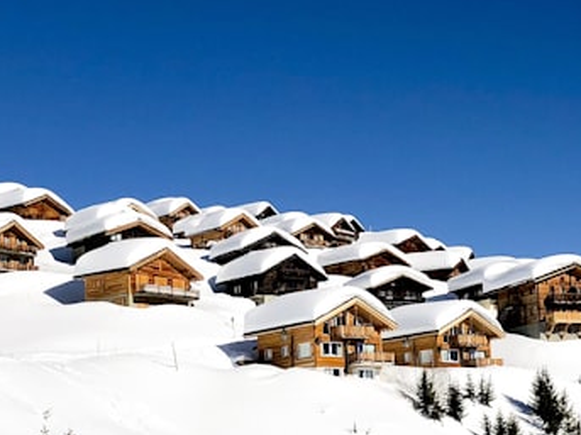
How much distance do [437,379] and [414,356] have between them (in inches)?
272

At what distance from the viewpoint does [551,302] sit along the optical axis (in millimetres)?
77566

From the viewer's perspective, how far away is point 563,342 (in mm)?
71973

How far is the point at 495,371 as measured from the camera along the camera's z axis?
201 ft

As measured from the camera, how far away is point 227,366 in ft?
199

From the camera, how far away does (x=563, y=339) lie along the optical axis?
76135mm

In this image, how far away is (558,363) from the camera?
64583mm

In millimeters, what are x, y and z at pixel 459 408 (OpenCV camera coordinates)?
(9226, 10359, 50607)

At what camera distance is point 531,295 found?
78392 millimetres

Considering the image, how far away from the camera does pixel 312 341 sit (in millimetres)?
59621

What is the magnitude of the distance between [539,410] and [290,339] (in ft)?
55.0

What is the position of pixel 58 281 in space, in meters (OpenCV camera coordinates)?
(-18.92, 5.33, 80.73)

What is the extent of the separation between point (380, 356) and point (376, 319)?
244 centimetres

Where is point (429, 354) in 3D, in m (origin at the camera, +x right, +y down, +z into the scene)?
(9.45, 9.26, 63.08)

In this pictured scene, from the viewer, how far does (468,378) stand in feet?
187

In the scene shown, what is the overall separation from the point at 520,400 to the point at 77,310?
33060 mm
